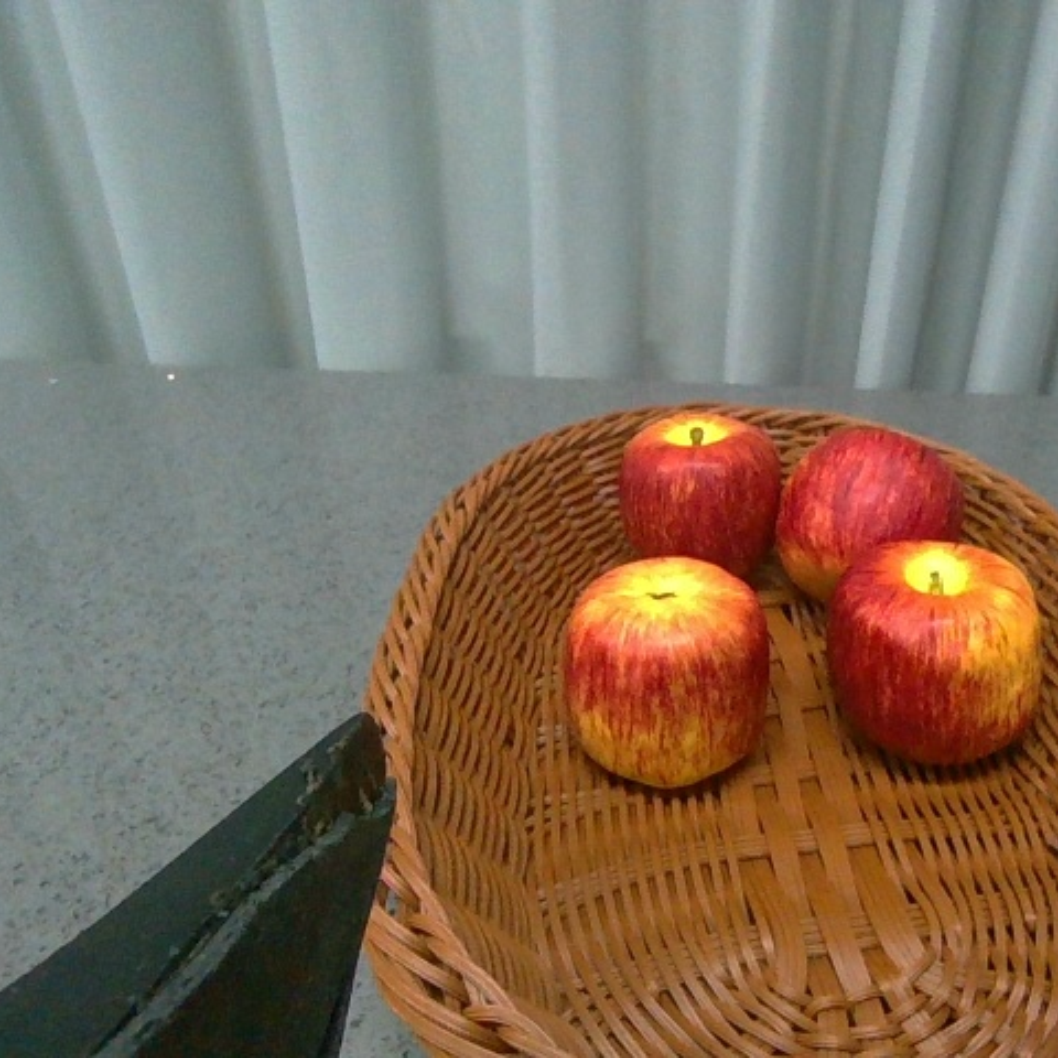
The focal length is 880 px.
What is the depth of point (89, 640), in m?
0.365
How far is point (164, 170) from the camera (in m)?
0.597
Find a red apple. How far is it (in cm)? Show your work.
Pixel: (871, 486)
Opposite edges: (777, 541), (944, 463)
Size in pixels = √((944 - 777)² + (541 - 463)²) = 184 px
Real size ≈ 6.9 cm
Distance from the camera = focal length · real size / size in pixels = 880 · 6.9 / 184 = 33.0 cm
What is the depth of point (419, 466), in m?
0.515
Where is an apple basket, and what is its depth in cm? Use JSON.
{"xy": [838, 898], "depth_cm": 24.7}
